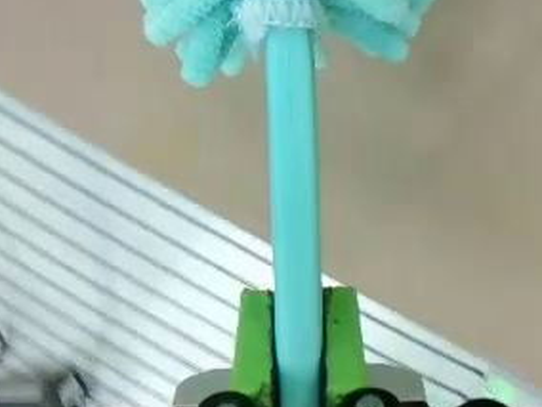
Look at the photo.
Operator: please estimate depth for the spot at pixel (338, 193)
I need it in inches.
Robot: 15 inches.
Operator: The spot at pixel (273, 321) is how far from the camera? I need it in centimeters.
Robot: 13 centimeters.
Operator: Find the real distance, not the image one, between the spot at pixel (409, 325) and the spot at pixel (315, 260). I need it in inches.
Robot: 19 inches.
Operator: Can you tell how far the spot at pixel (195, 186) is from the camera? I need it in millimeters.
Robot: 405 millimeters.
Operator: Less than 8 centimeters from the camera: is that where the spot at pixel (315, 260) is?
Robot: No.
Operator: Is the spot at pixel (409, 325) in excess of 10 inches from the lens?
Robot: Yes.
